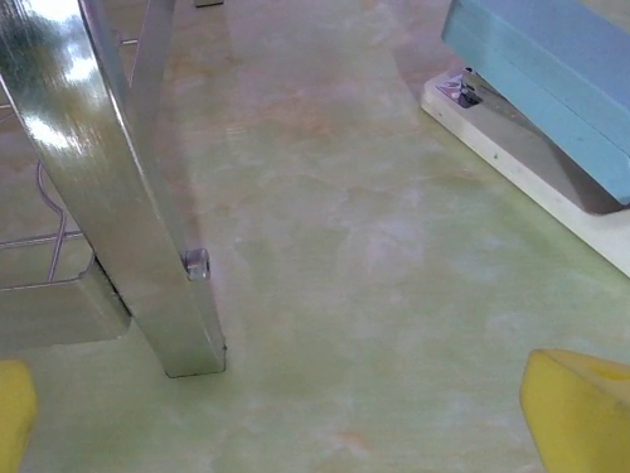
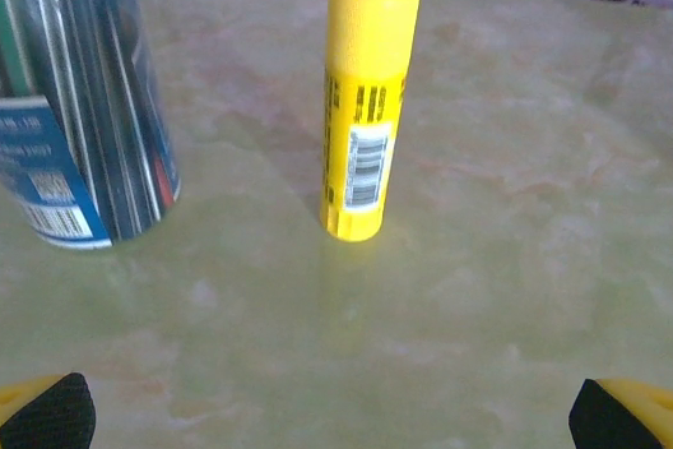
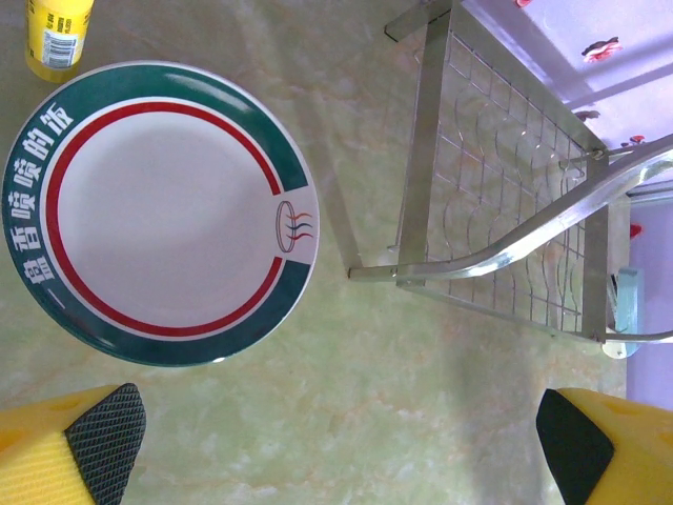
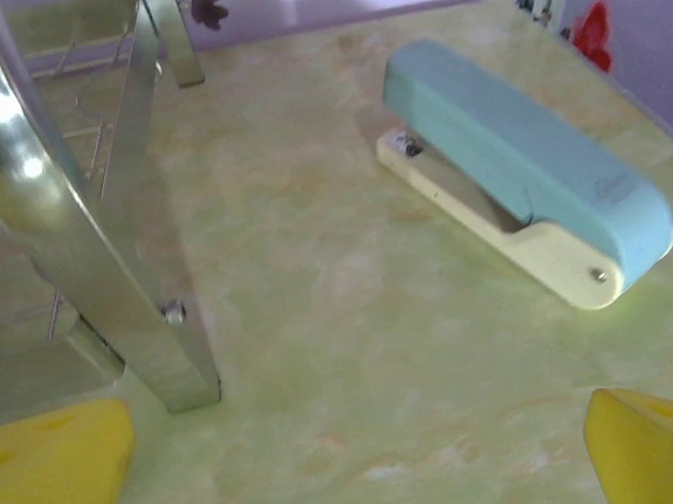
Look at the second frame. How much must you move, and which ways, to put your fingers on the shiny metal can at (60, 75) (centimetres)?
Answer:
Left: 8.3 cm; up: 3.6 cm; forward: 8.1 cm.
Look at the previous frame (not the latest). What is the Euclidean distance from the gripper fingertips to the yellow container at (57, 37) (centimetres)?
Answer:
22.7 cm.
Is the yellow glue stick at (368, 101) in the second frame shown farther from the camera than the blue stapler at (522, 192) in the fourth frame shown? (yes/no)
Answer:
No.
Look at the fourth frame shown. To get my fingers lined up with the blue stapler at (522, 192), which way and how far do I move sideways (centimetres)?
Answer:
Right: 7.0 cm.
